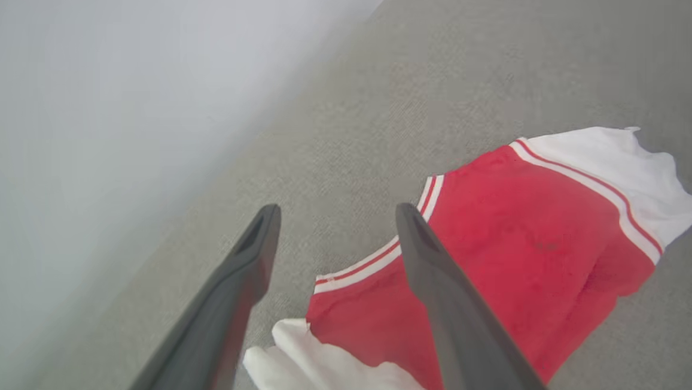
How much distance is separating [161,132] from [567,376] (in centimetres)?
54.3

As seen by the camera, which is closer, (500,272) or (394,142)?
(500,272)

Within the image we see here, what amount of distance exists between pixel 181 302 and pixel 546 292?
1.045 ft

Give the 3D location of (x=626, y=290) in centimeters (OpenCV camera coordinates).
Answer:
(20.9, 7.1, 20.6)

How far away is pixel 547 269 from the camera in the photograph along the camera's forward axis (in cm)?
21.0

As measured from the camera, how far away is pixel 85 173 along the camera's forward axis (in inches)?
14.93

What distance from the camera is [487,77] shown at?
326mm

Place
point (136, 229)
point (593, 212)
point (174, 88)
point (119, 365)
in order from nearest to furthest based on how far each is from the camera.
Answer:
point (593, 212), point (119, 365), point (174, 88), point (136, 229)

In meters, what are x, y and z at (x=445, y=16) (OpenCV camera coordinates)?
(0.137, -0.246, 0.392)

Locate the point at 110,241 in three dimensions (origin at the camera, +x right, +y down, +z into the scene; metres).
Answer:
(-0.368, 0.073, 0.450)

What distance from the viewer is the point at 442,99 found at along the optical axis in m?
0.324

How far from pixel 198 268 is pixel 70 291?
31.4 centimetres

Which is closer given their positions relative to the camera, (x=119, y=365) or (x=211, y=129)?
(x=119, y=365)

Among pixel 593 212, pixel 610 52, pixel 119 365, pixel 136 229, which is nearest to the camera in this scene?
pixel 593 212

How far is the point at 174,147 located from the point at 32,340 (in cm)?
36.7

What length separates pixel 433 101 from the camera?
32.5 centimetres

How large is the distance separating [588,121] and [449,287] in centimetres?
31.9

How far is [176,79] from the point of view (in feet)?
1.357

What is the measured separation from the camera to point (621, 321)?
0.212 metres

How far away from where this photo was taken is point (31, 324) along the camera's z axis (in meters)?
0.409

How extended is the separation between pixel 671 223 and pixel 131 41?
580 millimetres

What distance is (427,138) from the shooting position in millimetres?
305

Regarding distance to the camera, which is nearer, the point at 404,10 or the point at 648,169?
the point at 648,169
